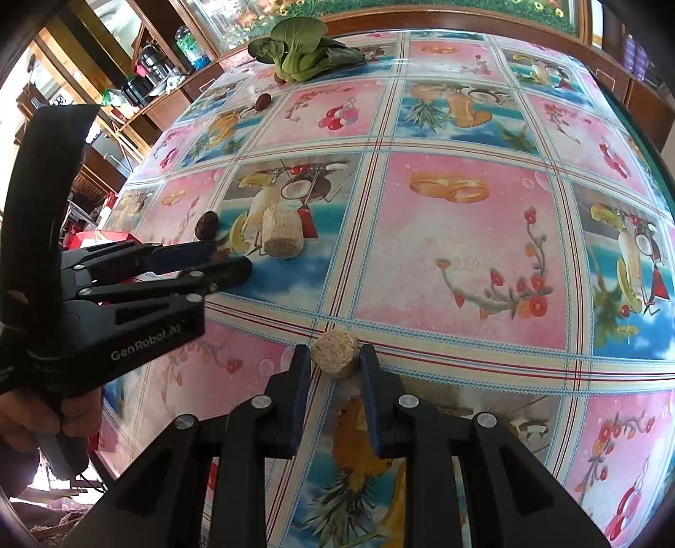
> How far is it from pixel column 499, row 259 over to pixel column 148, row 125?
(A) 59.1 inches (B) 92.7 inches
B
> Along the viewing direction, how far away is pixel column 148, row 125?
(A) 11.8 inches (B) 25.2 inches (C) 53.6 inches (D) 5.6 inches
C
> What's the depth to pixel column 457, row 413?
(A) 2.5 inches (B) 4.1 inches
B
